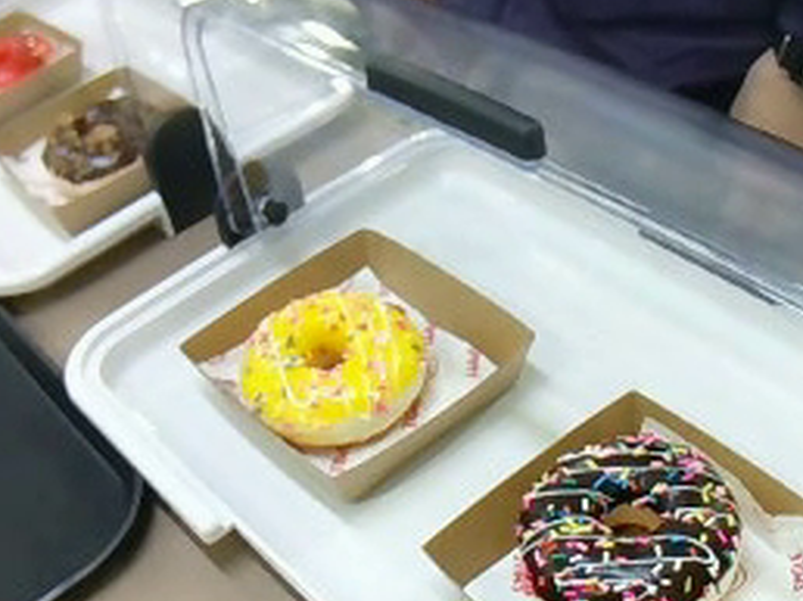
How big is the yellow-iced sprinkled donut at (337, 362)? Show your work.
Actual span: about 9.2 cm
Edges: (244, 369), (424, 369)
Span in the image = 424 - 244 = 180 px
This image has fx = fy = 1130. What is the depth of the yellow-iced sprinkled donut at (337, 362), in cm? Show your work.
Depth = focal length * actual span / span in the image = 1130 * 9.2 / 180 = 57.8 cm
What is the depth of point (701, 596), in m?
0.440
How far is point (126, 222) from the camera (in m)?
0.685
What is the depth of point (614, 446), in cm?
48.9
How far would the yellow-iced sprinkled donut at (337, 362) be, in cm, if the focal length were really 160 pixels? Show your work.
Depth = focal length * actual span / span in the image = 160 * 9.2 / 180 = 8.2 cm
